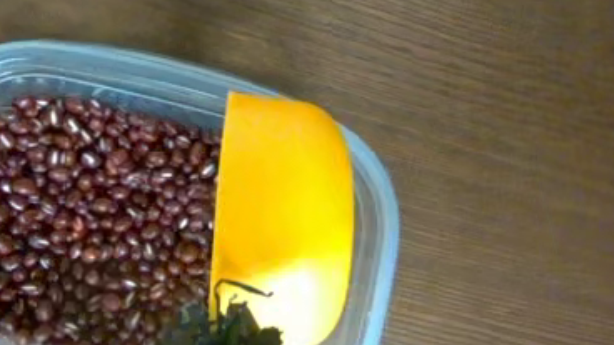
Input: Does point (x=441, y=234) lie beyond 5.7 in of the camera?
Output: Yes
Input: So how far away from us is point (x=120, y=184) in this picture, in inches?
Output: About 7.5 in
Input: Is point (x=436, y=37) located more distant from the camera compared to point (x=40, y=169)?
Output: Yes
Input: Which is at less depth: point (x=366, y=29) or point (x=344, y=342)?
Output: Point (x=344, y=342)
